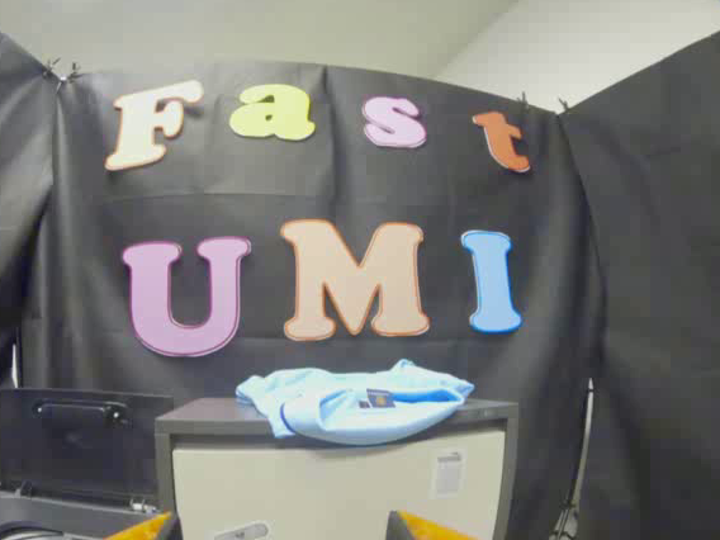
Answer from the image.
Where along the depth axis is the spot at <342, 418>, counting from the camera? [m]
0.342

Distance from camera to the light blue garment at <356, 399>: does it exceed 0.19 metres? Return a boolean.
true

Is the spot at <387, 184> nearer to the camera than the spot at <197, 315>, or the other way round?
spot at <197, 315>

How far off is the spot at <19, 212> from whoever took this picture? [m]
0.722

